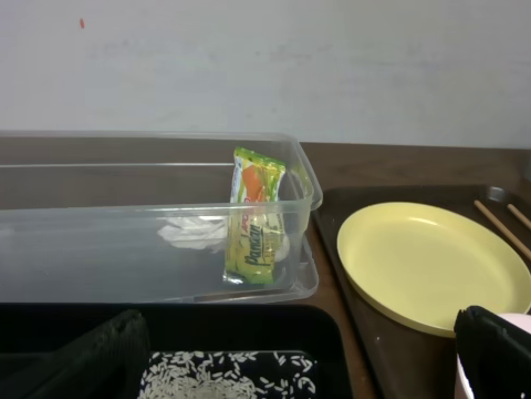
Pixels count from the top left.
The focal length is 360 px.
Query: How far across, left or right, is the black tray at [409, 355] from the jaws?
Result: 85 mm right or so.
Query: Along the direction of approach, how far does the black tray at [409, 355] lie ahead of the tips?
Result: Close to 124 mm.
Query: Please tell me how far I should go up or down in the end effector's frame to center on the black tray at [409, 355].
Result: Estimate: 155 mm down.
